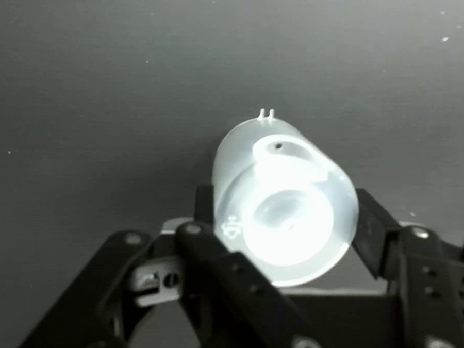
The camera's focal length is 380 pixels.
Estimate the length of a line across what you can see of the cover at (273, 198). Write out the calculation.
True size ≈ 8.1 cm
Opposite edges: (217, 149), (341, 258)
Apparent size = √((341 − 217)² + (258 − 149)²) = 165 px
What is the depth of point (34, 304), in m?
0.236
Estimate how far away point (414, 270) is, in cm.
9.6
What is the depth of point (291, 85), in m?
0.202
